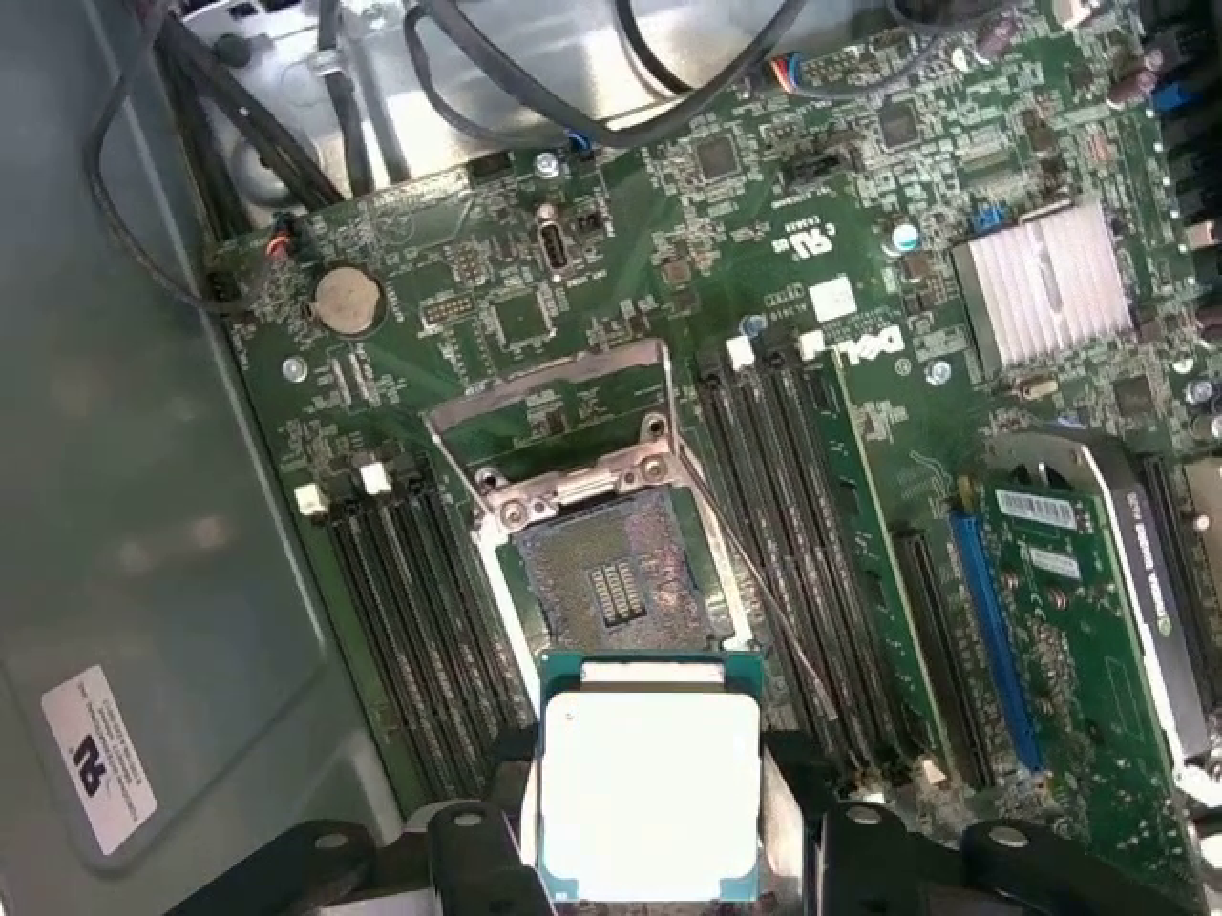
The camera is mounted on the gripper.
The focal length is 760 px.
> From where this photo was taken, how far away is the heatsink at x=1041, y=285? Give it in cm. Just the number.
23.3
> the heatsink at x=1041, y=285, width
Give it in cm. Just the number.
4.8
